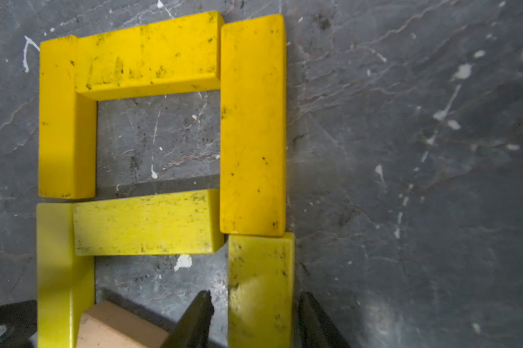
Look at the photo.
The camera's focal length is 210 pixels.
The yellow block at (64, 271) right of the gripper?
No

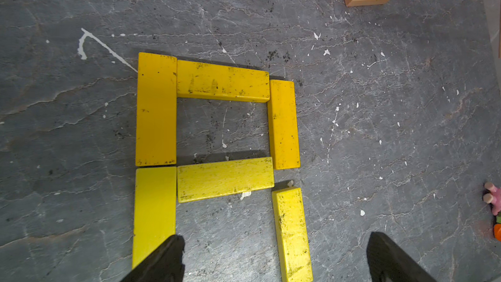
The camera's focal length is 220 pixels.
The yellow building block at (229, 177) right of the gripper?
No

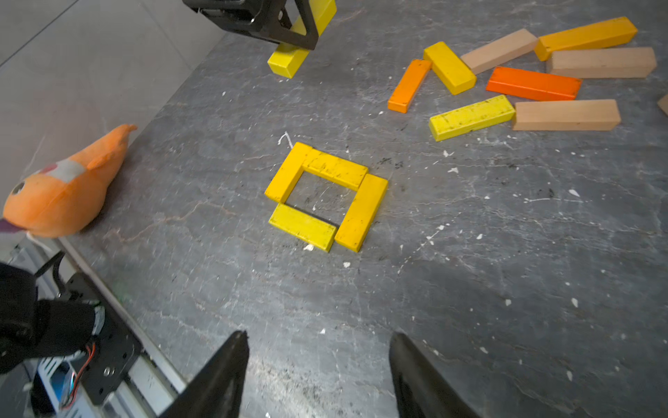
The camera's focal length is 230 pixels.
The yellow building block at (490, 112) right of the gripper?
Yes

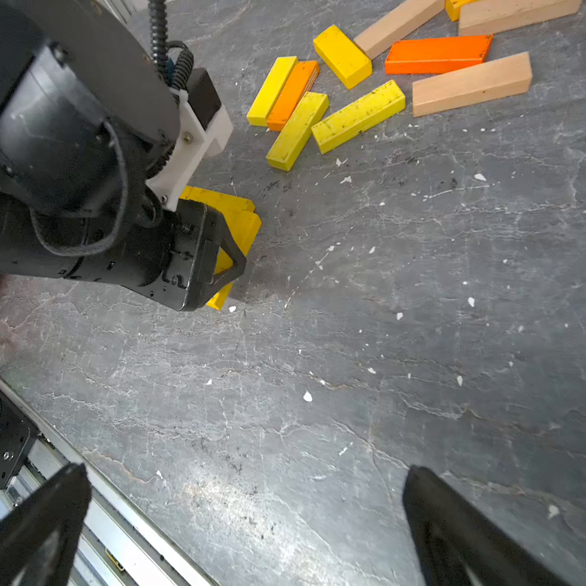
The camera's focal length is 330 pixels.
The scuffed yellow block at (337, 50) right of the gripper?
Yes

